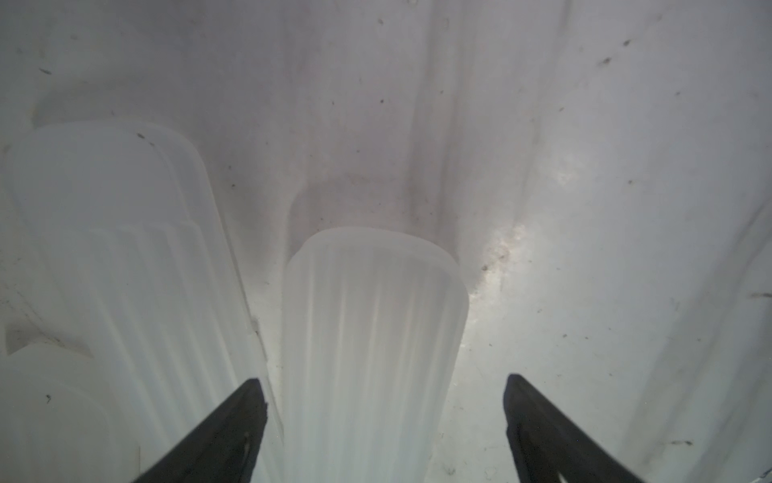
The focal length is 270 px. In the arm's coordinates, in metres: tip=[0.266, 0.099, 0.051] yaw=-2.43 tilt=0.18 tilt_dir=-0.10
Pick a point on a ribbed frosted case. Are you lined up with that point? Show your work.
Ribbed frosted case: at (376, 297)
Spot straight below the gripper: (393, 318)
Offset right in the image ≈ -0.008 m
Offset up in the image ≈ 0.011 m
Image right, in the arm's axes = (cos(yaw), sin(yaw)) = (cos(-2.43), sin(-2.43)) = (-0.757, -0.653)
Image up, in the arm's axes = (-sin(yaw), cos(yaw)) = (0.653, -0.757)
Move = offset right × image right + offset up × image up = -0.008 × (-0.757, -0.653) + 0.011 × (0.653, -0.757) = (0.013, -0.003) m
New position = tip + move = (0.266, 0.099) + (0.013, -0.003) = (0.279, 0.096) m
Length of the move = √(0.013² + (-0.003)²) = 0.013 m
Lined up (within 0.02 m)? 0.013 < 0.02, so yes
